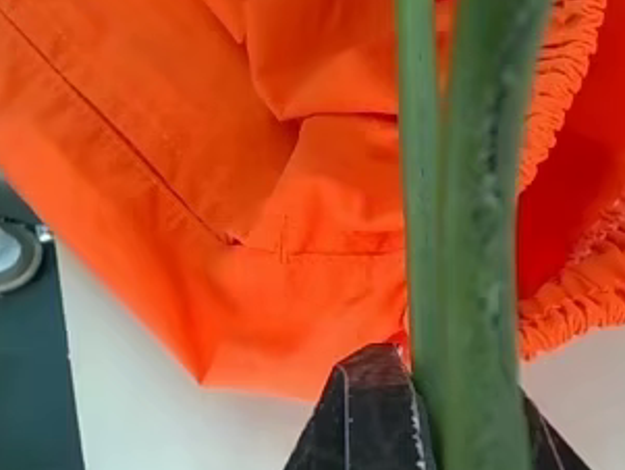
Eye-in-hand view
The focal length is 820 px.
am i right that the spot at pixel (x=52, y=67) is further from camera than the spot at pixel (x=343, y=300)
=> Yes
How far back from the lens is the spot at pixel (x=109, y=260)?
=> About 168 mm
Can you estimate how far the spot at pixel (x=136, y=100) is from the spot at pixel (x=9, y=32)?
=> About 49 mm
